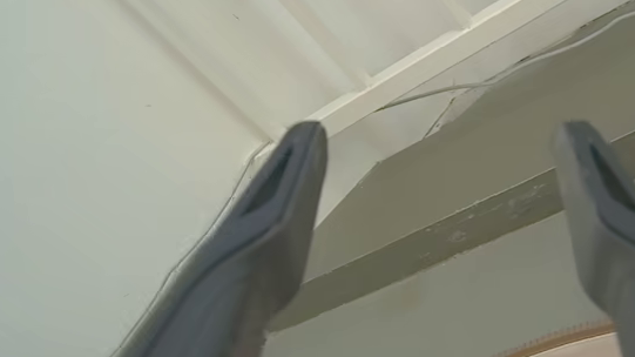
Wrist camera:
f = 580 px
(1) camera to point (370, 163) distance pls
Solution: 45.6 in.
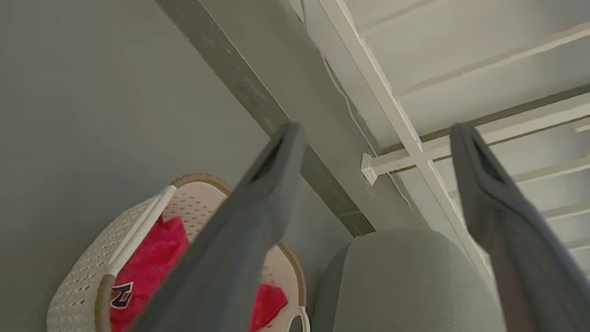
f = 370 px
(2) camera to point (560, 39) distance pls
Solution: 26.9 in.
